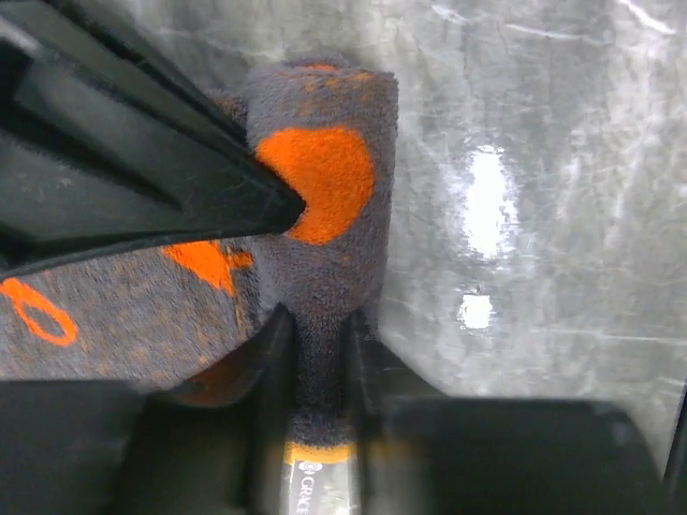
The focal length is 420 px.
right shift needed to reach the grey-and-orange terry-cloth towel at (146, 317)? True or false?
false
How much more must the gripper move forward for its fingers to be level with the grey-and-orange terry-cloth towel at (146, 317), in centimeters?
0.9
